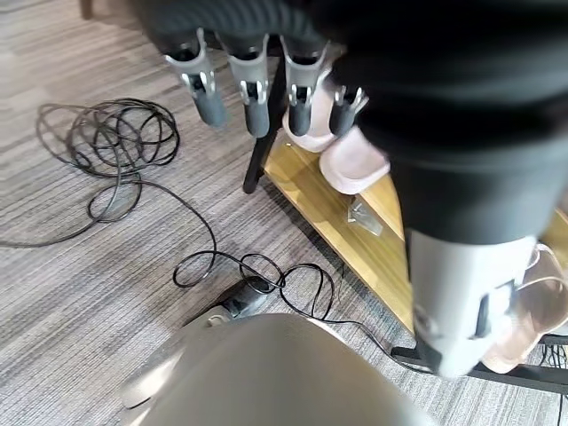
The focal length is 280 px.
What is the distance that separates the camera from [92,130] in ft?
1.975

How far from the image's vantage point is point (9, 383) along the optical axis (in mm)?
430

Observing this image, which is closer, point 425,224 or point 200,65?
point 425,224

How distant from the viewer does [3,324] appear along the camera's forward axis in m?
0.450

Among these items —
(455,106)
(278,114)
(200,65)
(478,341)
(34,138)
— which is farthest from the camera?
(34,138)

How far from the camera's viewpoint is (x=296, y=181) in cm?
63.6

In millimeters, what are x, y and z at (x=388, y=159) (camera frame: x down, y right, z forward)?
(-17, 24, 67)

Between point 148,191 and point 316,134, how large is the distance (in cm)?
40.2

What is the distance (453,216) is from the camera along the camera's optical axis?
5.9 centimetres

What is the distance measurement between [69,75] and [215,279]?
22.16 inches

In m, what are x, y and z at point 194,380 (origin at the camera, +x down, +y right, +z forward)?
(0.073, -0.045, 0.133)

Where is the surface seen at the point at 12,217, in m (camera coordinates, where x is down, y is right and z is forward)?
(-0.020, -0.501, 0.499)

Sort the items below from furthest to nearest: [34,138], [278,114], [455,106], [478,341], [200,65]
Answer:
1. [34,138]
2. [278,114]
3. [200,65]
4. [478,341]
5. [455,106]

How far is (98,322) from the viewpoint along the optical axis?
0.501m

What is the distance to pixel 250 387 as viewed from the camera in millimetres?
114

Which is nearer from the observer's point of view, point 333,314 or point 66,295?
point 66,295

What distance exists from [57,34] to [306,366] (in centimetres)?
90.0

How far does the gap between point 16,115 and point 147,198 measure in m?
0.297

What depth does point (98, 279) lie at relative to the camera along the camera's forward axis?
521mm

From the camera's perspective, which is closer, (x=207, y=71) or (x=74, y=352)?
(x=207, y=71)

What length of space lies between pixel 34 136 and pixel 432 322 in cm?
75.9

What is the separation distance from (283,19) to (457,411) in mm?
977

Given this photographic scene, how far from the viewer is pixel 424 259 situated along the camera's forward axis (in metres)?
0.071
